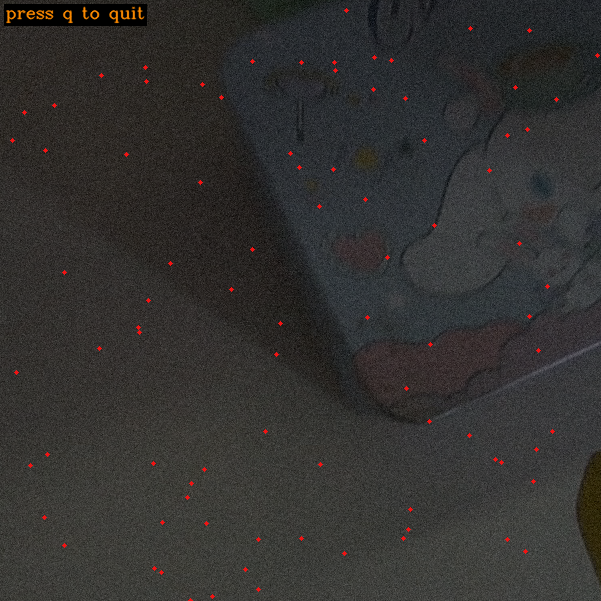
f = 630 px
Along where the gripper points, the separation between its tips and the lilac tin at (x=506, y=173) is 10.5 cm.
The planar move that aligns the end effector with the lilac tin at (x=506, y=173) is 7.2 cm to the right and 1.4 cm up.
